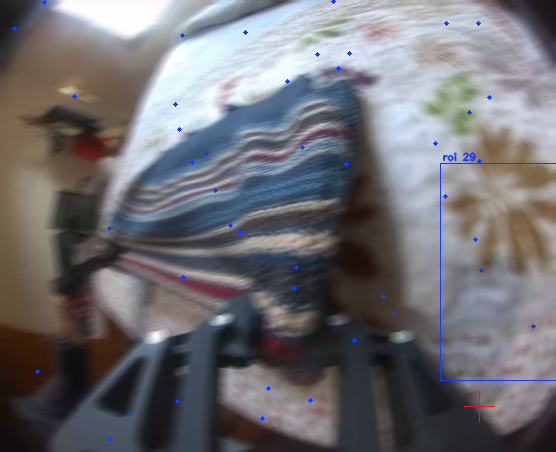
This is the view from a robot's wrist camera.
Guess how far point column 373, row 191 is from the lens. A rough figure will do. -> Approximately 17 cm.
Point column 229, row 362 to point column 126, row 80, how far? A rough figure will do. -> Approximately 296 cm.
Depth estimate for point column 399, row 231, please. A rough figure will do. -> Approximately 15 cm.
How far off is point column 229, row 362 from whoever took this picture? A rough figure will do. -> Approximately 7 cm.
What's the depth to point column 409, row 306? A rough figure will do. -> Approximately 14 cm.
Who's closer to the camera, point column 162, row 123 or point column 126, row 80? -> Point column 162, row 123.
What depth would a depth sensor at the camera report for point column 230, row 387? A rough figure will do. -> Approximately 22 cm.
